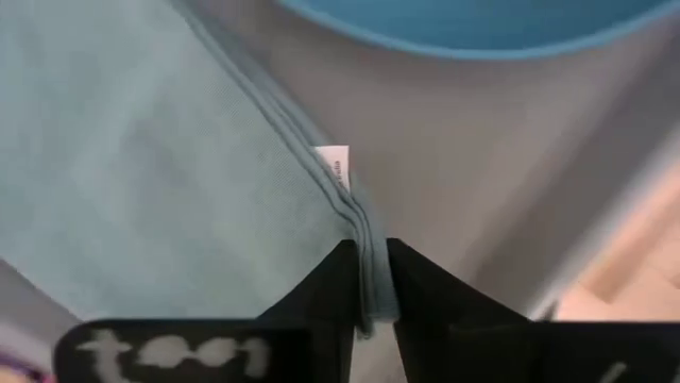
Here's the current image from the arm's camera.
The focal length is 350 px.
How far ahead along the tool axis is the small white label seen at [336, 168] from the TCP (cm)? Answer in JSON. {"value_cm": 3.7}
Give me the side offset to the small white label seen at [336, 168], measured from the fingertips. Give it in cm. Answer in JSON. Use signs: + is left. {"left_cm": 1.3}
